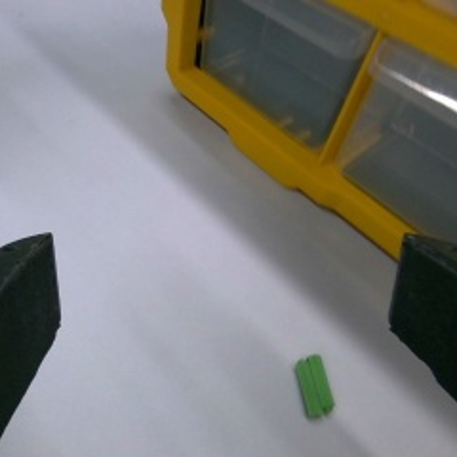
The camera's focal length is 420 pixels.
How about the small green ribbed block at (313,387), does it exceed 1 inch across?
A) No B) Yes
A)
